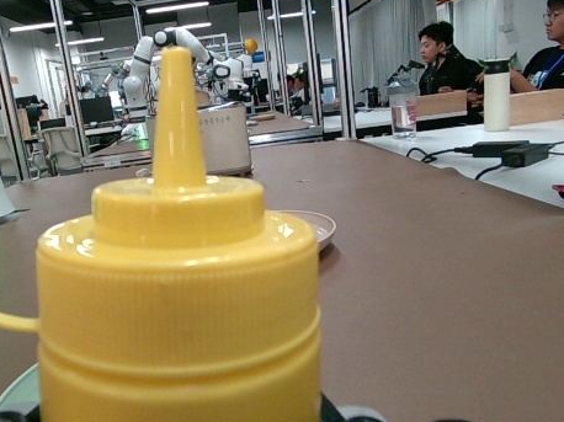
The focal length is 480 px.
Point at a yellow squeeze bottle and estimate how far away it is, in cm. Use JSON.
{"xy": [180, 335], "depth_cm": 7.9}
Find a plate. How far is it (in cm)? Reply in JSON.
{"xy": [324, 226], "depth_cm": 61.9}
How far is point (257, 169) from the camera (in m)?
1.273
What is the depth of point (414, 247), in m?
0.554
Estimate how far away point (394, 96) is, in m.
1.528
